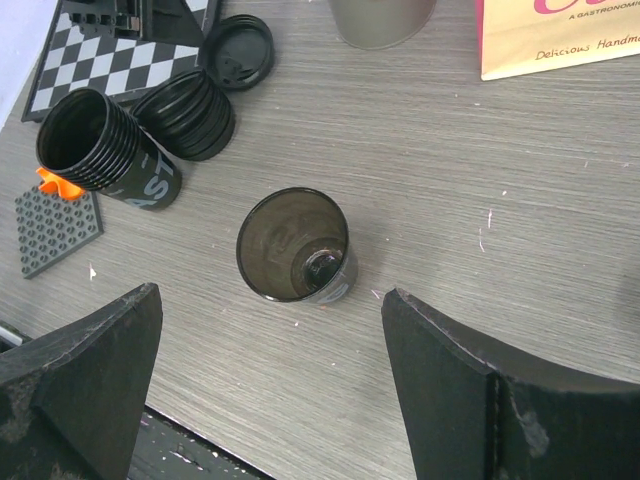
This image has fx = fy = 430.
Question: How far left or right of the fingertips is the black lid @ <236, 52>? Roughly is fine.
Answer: Just about 0.05 metres left.

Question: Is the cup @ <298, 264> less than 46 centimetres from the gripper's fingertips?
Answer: yes

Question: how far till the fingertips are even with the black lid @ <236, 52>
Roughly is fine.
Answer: Roughly 0.43 metres ahead of the tips.

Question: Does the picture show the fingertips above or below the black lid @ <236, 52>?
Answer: The fingertips appear below the black lid @ <236, 52> in the picture.

